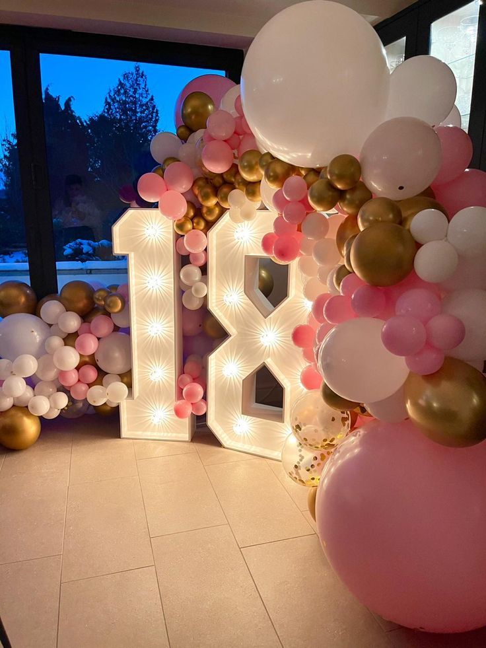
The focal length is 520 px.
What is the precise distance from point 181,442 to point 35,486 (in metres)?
0.75

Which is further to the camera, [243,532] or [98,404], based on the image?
[98,404]

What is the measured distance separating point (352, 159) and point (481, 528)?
1.02 meters

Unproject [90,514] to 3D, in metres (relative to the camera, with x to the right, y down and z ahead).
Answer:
(-0.62, 0.77, 2.11)

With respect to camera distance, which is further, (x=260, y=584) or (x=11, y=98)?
(x=11, y=98)

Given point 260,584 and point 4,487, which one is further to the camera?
point 4,487

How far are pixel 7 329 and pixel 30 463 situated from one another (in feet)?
2.24

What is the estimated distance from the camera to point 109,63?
2.87m

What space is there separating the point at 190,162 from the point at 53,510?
5.23ft

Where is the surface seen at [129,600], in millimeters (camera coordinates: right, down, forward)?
(-366, 888, 1660)

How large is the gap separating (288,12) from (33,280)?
2.08 meters

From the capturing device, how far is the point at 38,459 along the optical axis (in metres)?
2.54

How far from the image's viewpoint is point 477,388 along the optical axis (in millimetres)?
1206

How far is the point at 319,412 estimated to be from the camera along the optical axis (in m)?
1.90

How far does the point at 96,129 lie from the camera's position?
9.58 feet

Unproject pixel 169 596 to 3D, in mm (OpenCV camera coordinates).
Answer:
(-239, 886, 1681)

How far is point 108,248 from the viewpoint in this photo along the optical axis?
307 cm

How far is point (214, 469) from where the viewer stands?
2447 mm

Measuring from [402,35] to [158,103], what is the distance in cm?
136

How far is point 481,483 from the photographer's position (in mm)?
1317

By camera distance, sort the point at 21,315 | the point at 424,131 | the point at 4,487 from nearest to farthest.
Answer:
the point at 424,131 → the point at 4,487 → the point at 21,315

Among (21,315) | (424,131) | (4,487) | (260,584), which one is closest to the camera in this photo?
(424,131)

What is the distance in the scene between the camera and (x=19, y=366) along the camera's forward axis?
2523mm
